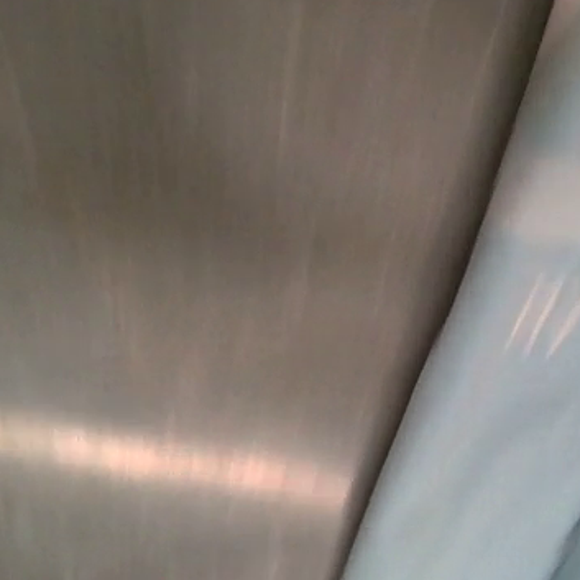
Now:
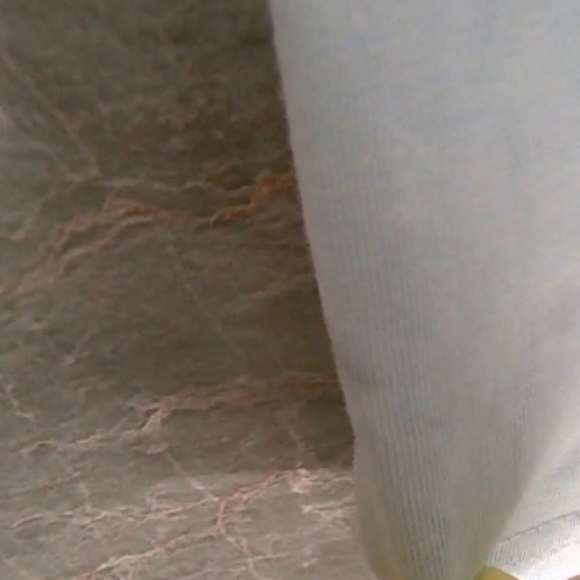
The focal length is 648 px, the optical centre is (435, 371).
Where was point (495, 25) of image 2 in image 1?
out of view
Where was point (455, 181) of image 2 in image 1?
out of view
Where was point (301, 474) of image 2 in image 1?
out of view
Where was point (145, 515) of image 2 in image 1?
out of view
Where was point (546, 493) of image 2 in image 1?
out of view
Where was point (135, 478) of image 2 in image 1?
out of view
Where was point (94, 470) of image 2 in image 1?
out of view
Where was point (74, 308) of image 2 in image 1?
out of view
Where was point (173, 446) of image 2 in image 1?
out of view
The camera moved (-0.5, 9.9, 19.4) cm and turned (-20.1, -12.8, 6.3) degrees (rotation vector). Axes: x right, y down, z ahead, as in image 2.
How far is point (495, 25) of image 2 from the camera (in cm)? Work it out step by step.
Same point in image 1: out of view, so can't triangulate
Estimated depth ≈ 6.4 cm
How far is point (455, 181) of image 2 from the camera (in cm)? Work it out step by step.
Same point in image 1: out of view, so can't triangulate
Estimated depth ≈ 7.0 cm
